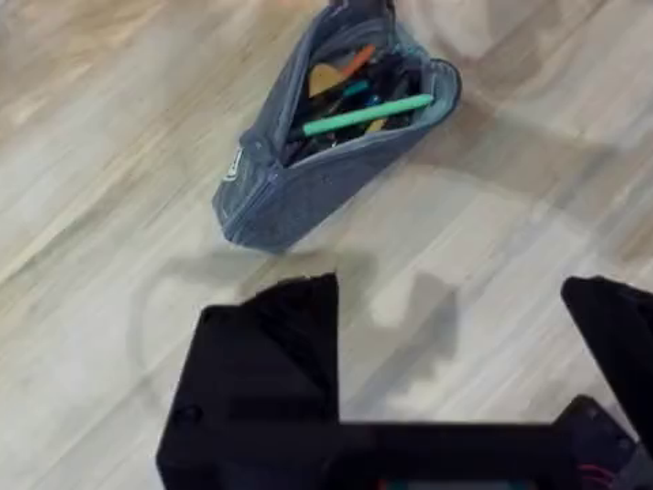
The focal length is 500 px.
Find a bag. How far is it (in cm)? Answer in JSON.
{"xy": [275, 199], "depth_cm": 36.3}
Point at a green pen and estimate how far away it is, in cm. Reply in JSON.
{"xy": [414, 102], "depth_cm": 40.9}
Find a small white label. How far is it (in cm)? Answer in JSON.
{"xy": [229, 177], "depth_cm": 39.6}
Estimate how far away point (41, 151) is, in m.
0.422
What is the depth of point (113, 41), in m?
0.436
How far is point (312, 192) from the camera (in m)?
0.385
